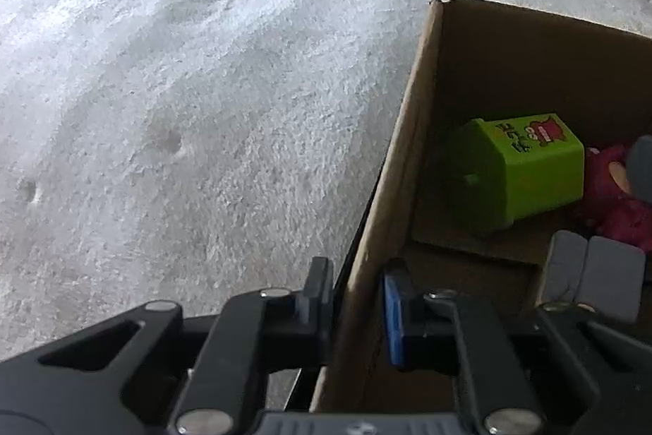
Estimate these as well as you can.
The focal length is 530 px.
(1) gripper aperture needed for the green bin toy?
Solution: around 4.2 cm
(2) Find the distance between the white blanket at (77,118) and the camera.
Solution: around 32.7 cm
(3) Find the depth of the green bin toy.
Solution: around 20.3 cm
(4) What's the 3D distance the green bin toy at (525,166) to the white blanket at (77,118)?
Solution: around 29.0 cm
